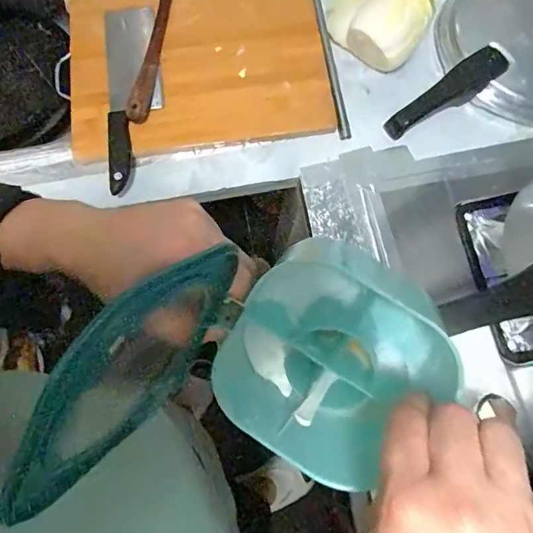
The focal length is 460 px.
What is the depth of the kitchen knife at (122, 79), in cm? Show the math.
Edge pixels: (116, 10), (121, 194)
Physical span across the view ≈ 27.1 cm
Span in the image = √((121 - 116)² + (194 - 10)²) = 184 px
Depth = focal length × physical span / span in the image = 460 × 27.1 / 184 = 67.8 cm
